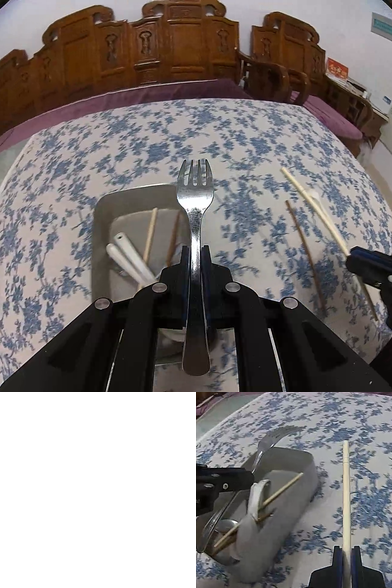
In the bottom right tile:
Question: If I'm looking through this camera, how far away is the spot at pixel x=357, y=585 (inches)? Roughly is fine.
Answer: 3 in

Question: What distance separates the spot at pixel x=210, y=507 from the camera (inches)? Roughly is fine.
Answer: 5 in

Question: Less than 8 in from the camera: is that where the spot at pixel x=257, y=481 is? (yes/no)
Answer: No

Question: please estimate depth for the spot at pixel x=244, y=525
Give it in inches. Roughly is fine.
Answer: 12 in

Question: farther from camera: the spot at pixel x=322, y=521 than the spot at pixel x=389, y=414? (yes/no)
Answer: No

